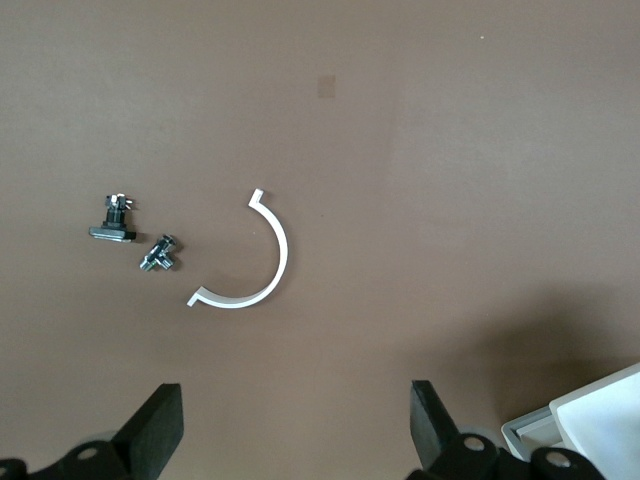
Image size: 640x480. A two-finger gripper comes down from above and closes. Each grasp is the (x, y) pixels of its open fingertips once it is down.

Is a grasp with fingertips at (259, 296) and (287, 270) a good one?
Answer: No

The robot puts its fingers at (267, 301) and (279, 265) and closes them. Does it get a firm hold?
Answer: No

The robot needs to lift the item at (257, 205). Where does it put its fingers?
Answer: [[268, 272], [286, 283]]

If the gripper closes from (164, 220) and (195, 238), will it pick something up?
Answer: No

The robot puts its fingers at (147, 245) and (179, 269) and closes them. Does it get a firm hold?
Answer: Yes

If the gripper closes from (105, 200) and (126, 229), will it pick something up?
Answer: No

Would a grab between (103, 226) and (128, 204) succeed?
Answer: No

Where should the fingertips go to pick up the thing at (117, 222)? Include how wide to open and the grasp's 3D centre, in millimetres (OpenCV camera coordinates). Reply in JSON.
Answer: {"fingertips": [[91, 213], [147, 226]], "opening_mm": 82, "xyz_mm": [-291, -35, 551]}

